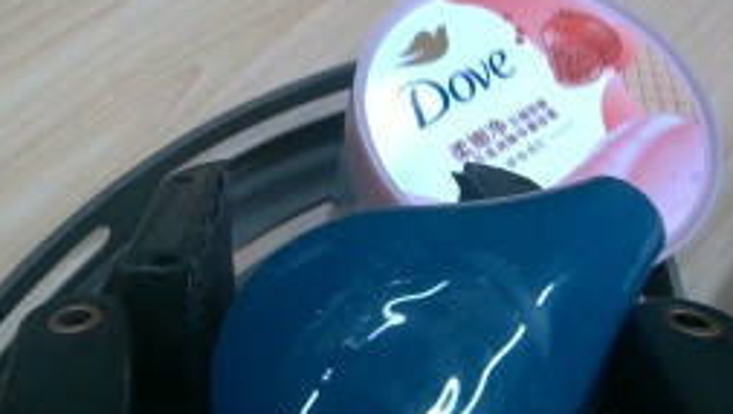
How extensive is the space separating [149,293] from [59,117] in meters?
0.18

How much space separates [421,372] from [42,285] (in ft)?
0.52

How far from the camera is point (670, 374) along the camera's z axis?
2.69 inches

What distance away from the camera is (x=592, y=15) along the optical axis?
188 millimetres

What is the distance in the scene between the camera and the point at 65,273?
0.19 metres

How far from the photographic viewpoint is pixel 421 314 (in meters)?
0.07

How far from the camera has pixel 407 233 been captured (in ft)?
0.27

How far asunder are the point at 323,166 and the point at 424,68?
0.07 metres

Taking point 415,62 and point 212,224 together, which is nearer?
point 212,224

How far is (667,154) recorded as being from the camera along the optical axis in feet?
0.56

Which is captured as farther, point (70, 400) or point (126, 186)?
point (126, 186)

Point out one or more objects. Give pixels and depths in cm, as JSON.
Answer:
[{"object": "dark-blue-capped bottle", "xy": [427, 354], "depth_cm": 7.3}]

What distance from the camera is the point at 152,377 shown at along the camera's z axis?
0.08 metres

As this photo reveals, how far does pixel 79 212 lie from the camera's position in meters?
0.17

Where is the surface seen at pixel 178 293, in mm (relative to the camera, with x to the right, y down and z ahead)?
(-23, 11, 75)

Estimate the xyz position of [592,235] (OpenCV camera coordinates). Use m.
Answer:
(0.029, 0.004, 0.085)

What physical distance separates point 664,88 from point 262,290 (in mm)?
143

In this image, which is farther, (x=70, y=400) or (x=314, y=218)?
(x=314, y=218)
